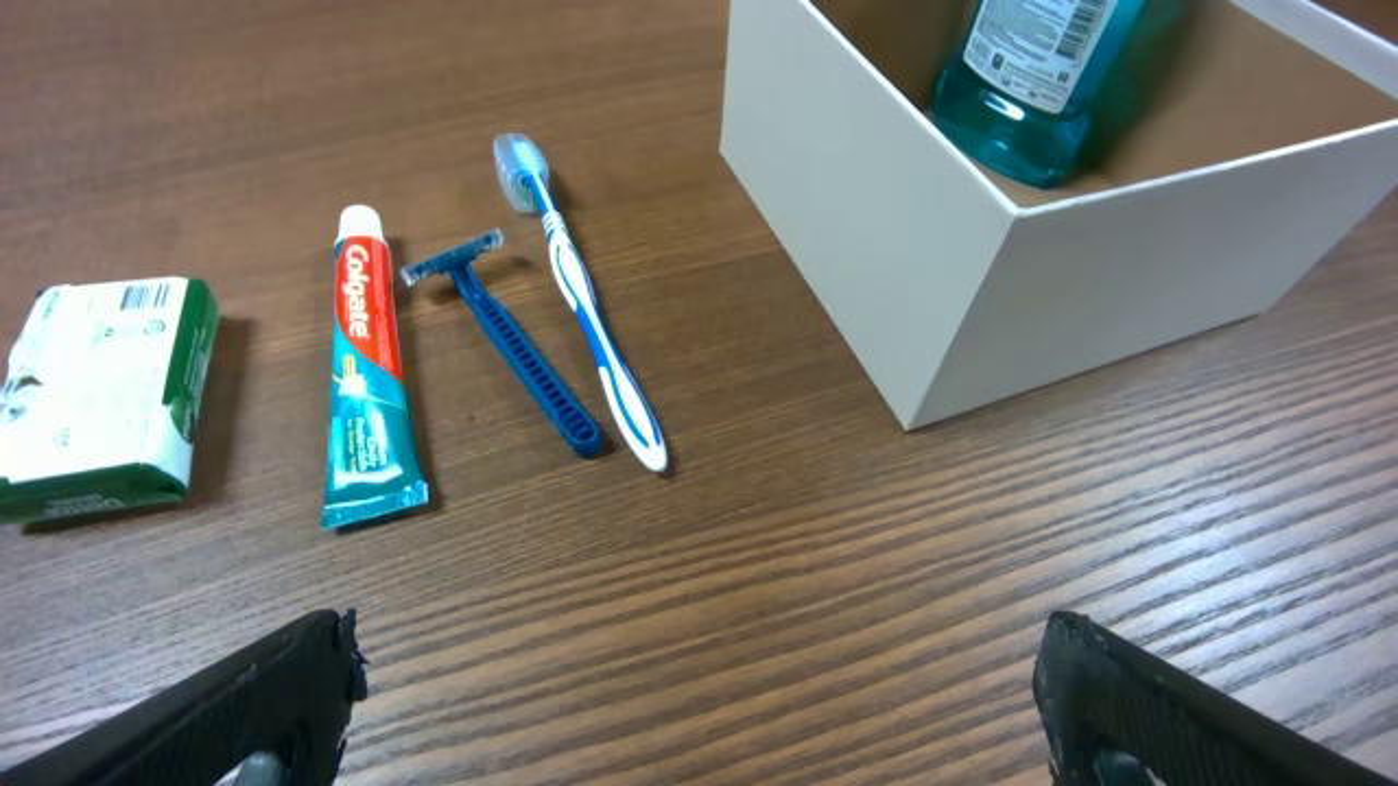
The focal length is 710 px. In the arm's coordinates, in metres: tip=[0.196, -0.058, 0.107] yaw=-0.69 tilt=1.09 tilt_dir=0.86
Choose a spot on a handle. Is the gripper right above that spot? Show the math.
Handle: at (634, 415)
Where the gripper would land: (682, 780)
Offset right in the image ≈ -0.020 m
Offset up in the image ≈ 0.113 m
Image right, in the arm's axes = (cos(yaw), sin(yaw)) = (cos(-0.69), sin(-0.69)) = (0.771, -0.637)
Image up, in the arm's axes = (-sin(yaw), cos(yaw)) = (0.637, 0.771)
Move = offset right · image right + offset up · image up = -0.020 · (0.771, -0.637) + 0.113 · (0.637, 0.771) = (0.057, 0.100) m
Goal = tip + move = (0.196, -0.058) + (0.057, 0.100) = (0.253, 0.042) m
Distance to move = √(0.057² + 0.100²) = 0.115 m
Lined up (within 0.02 m)? 0.115 ≥ 0.02, so no
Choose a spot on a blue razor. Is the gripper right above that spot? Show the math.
Blue razor: at (579, 429)
Where the gripper would land: (682, 780)
Offset right in the image ≈ -0.039 m
Offset up in the image ≈ 0.110 m
Image right, in the arm's axes = (cos(yaw), sin(yaw)) = (cos(-0.69), sin(-0.69)) = (0.771, -0.637)
Image up, in the arm's axes = (-sin(yaw), cos(yaw)) = (0.637, 0.771)
Move = offset right · image right + offset up · image up = -0.039 · (0.771, -0.637) + 0.110 · (0.637, 0.771) = (0.040, 0.110) m
Goal = tip + move = (0.196, -0.058) + (0.040, 0.110) = (0.236, 0.052) m
Distance to move = √(0.040² + 0.110²) = 0.117 m
Lined up (within 0.02 m)? 0.117 ≥ 0.02, so no
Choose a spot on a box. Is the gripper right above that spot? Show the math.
Box: at (110, 356)
Where the gripper would land: (682, 780)
Offset right in the image ≈ -0.198 m
Offset up in the image ≈ 0.121 m
Image right, in the arm's axes = (cos(yaw), sin(yaw)) = (cos(-0.69), sin(-0.69)) = (0.771, -0.637)
Image up, in the arm's axes = (-sin(yaw), cos(yaw)) = (0.637, 0.771)
Move = offset right · image right + offset up · image up = -0.198 · (0.771, -0.637) + 0.121 · (0.637, 0.771) = (-0.076, 0.219) m
Goal = tip + move = (0.196, -0.058) + (-0.076, 0.219) = (0.120, 0.161) m
Distance to move = √((-0.076)² + 0.219²) = 0.232 m
Lined up (within 0.02 m)? 0.232 ≥ 0.02, so no
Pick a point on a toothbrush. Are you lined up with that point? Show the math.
Toothbrush: at (520, 164)
Where the gripper would land: (682, 780)
Offset right in the image ≈ -0.077 m
Offset up in the image ≈ 0.238 m
Image right, in the arm's axes = (cos(yaw), sin(yaw)) = (cos(-0.69), sin(-0.69)) = (0.771, -0.637)
Image up, in the arm's axes = (-sin(yaw), cos(yaw)) = (0.637, 0.771)
Move = offset right · image right + offset up · image up = -0.077 · (0.771, -0.637) + 0.238 · (0.637, 0.771) = (0.092, 0.233) m
Goal = tip + move = (0.196, -0.058) + (0.092, 0.233) = (0.288, 0.175) m
Distance to move = √(0.092² + 0.233²) = 0.251 m
Lined up (within 0.02 m)? 0.251 ≥ 0.02, so no
